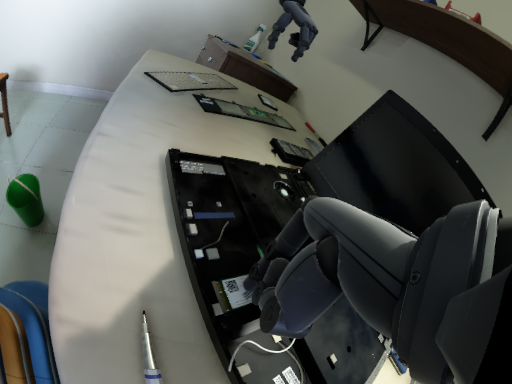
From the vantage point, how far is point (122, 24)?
0.883m

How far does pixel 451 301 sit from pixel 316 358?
0.182 meters

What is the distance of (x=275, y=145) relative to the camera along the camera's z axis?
1.455ft

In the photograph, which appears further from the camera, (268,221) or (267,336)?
(268,221)

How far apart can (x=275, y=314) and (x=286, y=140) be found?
1.652 ft

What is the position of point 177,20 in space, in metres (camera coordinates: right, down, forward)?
(-0.612, -1.337, 1.050)

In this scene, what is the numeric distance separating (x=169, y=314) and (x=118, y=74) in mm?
1888

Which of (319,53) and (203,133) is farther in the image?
(319,53)

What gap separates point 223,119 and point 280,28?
265mm

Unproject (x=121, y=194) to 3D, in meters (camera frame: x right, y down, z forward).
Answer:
(-0.139, 0.003, 0.173)

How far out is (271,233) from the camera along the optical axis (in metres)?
0.227

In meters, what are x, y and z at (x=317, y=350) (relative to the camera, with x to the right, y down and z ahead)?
(0.061, 0.157, 0.145)

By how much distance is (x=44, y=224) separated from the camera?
1.775 ft

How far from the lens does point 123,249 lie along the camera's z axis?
0.141 metres

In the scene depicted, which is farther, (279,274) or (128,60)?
(128,60)

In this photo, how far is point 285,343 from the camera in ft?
0.506

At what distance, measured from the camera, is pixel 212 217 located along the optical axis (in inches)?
8.03

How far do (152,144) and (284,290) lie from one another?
251 millimetres

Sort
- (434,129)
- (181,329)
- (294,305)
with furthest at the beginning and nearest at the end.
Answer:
(434,129) > (181,329) > (294,305)

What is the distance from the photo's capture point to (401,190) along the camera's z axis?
0.261m

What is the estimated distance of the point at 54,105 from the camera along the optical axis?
2.977ft

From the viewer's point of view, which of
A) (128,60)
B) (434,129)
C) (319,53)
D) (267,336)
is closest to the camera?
(267,336)

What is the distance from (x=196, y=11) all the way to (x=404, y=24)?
1.429 metres
